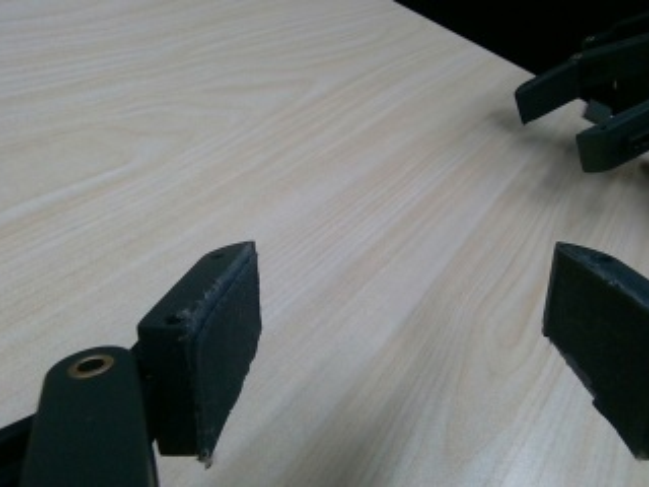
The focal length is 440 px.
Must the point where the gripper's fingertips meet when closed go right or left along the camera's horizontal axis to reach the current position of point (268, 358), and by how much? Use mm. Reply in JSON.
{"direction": "left", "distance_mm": 37}

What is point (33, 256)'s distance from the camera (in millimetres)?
144

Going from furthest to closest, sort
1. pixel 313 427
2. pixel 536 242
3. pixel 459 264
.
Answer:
pixel 536 242 → pixel 459 264 → pixel 313 427

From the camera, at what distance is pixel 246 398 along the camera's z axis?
0.414 feet

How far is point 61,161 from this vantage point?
175mm

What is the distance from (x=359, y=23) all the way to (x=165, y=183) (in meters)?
0.253

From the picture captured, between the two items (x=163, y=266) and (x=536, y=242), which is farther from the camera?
(x=536, y=242)

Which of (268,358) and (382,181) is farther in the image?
(382,181)

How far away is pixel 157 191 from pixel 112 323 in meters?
0.060

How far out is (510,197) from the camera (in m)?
0.229

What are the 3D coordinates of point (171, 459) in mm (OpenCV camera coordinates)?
(-33, 47, 98)

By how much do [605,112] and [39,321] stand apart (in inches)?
15.89

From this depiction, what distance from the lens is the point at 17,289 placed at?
0.135 meters

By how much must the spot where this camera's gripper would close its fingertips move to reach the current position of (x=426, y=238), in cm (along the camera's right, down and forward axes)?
(2.5, -0.9, 8.0)

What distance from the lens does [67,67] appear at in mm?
218

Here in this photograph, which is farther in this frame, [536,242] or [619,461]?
[536,242]

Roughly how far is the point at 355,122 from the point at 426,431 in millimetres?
171

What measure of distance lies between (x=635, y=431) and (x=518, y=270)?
0.422 feet

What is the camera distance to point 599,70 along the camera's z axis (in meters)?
0.249

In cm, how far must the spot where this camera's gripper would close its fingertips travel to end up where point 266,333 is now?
5.4

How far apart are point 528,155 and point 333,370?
0.206 meters

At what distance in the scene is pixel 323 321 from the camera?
0.490ft

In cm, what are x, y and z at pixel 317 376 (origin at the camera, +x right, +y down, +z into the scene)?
(-0.2, 4.1, 13.5)

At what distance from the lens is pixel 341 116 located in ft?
0.810

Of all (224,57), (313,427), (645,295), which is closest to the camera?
(645,295)

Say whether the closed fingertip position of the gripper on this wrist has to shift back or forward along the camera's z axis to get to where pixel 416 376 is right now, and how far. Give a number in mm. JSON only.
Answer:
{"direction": "forward", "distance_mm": 31}

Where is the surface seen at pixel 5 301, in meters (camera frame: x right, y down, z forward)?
(-0.090, 0.016, 0.132)
